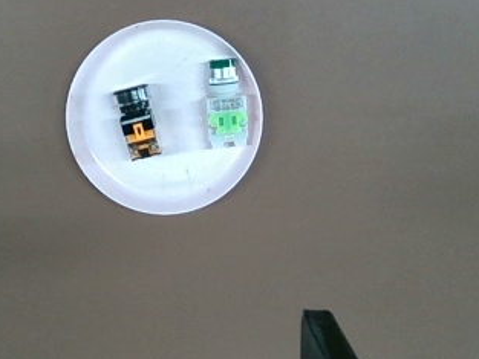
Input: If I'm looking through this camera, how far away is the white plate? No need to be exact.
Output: 56 cm
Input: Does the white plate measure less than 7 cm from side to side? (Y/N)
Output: N
